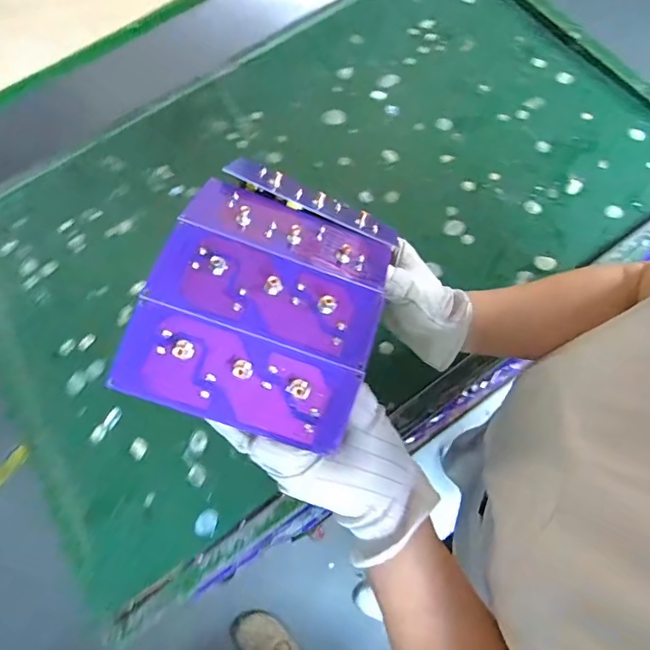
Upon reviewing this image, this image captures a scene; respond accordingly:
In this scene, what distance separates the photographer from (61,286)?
597 millimetres

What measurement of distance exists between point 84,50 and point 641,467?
2.175ft

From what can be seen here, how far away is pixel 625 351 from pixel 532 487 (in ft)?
0.328

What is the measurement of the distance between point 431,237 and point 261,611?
116.4cm

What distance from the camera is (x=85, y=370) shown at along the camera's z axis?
22.20 inches

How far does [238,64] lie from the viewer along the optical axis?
2.112ft

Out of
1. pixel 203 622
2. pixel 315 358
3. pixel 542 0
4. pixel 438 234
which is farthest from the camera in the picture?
pixel 203 622

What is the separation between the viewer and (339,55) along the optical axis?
2.095 feet

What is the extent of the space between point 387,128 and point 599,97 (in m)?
0.285

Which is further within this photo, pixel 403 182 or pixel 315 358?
pixel 403 182

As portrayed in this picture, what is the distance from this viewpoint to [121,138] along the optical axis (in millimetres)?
632

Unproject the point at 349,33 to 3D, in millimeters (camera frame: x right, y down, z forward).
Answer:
(36, -425, 648)

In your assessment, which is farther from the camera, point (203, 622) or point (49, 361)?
point (203, 622)

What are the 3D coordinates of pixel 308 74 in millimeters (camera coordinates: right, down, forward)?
(-22, -351, 633)

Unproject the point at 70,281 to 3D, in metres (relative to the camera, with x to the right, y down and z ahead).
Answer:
(-0.304, -0.056, 0.597)

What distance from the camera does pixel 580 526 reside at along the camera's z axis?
235 mm

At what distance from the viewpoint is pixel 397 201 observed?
1.862 feet

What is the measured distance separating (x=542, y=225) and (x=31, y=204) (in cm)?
64.2

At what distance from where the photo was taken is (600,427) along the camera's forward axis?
0.256m

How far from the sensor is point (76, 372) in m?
0.564

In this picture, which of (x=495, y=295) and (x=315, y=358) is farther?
(x=495, y=295)

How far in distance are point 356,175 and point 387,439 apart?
382mm

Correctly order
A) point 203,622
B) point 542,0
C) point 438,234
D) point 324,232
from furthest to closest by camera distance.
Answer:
point 203,622 > point 542,0 > point 438,234 > point 324,232
